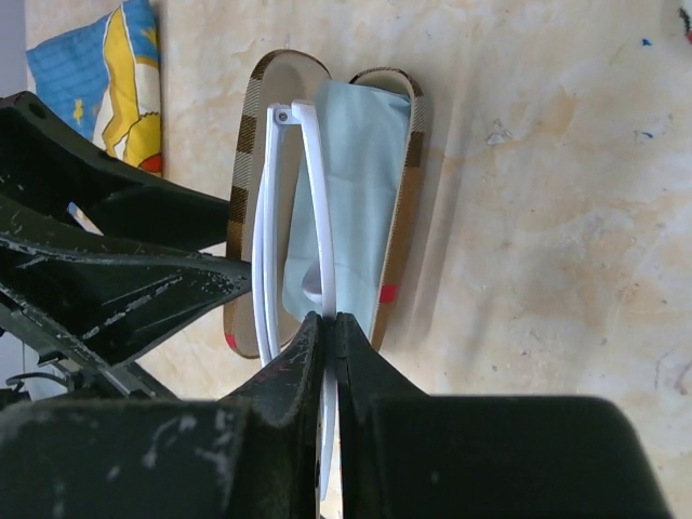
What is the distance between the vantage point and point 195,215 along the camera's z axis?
224 millimetres

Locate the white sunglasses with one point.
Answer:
[260,227]

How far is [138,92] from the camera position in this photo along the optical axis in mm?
352

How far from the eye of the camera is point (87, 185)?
20.2 centimetres

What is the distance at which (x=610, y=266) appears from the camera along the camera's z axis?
0.173 m

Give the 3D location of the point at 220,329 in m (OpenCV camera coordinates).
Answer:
(-0.104, 0.055, 0.349)

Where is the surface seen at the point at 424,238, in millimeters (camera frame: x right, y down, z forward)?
(42, -13, 225)

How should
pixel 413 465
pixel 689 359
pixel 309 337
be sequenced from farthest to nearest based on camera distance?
pixel 689 359 > pixel 309 337 > pixel 413 465

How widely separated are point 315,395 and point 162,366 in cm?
38.7

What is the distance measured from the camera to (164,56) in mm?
358

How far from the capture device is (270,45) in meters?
0.280

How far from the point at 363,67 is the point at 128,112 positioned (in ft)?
0.763

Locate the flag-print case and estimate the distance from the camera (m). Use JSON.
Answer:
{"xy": [368, 195], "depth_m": 0.215}

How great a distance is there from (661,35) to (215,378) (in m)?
0.357

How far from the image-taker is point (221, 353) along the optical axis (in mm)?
351

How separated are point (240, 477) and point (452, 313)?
0.200 m

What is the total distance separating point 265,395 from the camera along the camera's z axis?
7.9 centimetres

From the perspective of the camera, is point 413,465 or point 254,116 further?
point 254,116

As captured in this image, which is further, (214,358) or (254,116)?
(214,358)
